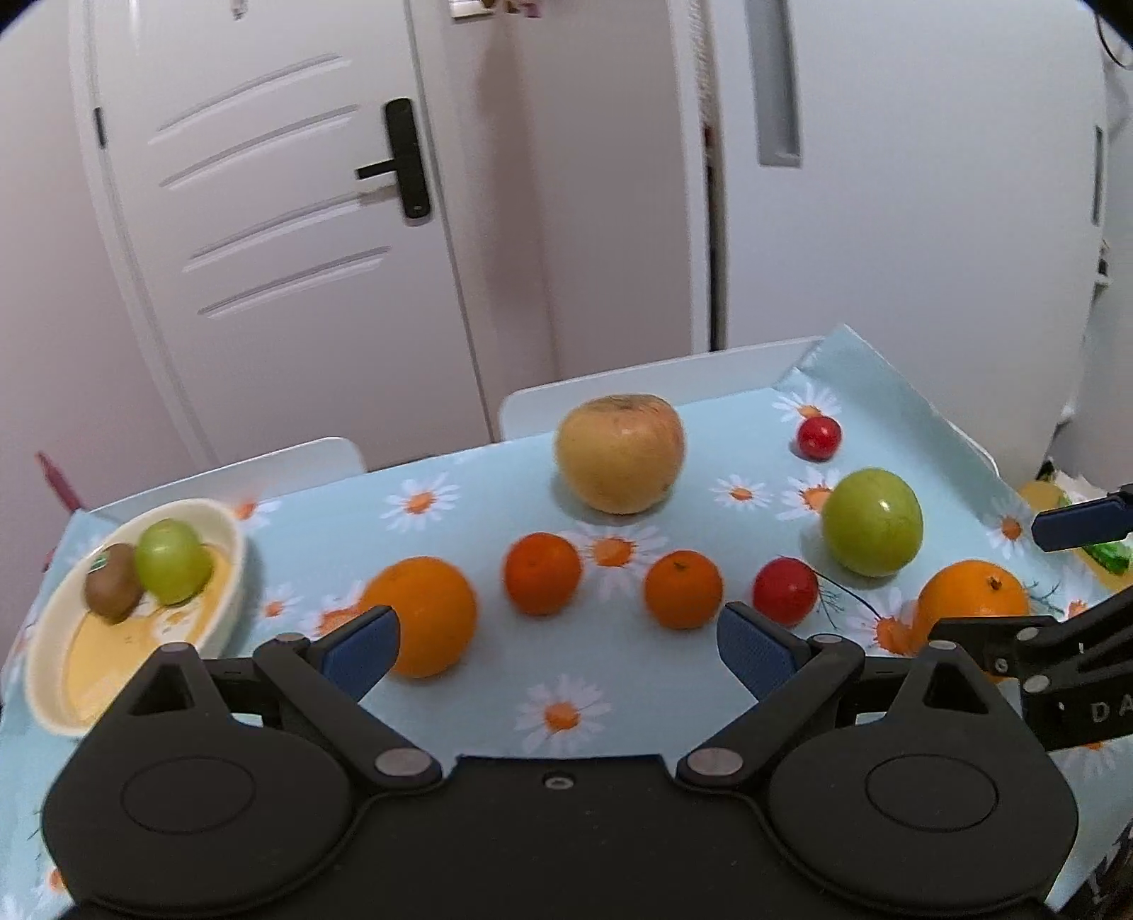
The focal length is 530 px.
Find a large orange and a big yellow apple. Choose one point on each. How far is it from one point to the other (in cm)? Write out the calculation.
Large orange: pixel (432, 616), depth ≈ 21.6 cm
Big yellow apple: pixel (619, 453), depth ≈ 27.1 cm
Offset in the image plane ≈ 11.2 cm
Depth offset = 27.1 − 21.6 = 5.5 cm
Distance = √(offset in the image plane² + depth offset²) = √(11.2² + 5.5²) = 12.5 cm
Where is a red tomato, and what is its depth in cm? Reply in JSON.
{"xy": [782, 591], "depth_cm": 21.9}
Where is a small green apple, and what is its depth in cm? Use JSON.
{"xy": [169, 560], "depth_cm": 25.7}
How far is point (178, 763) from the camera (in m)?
0.049
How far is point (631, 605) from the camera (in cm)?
25.5
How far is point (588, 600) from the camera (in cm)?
26.1
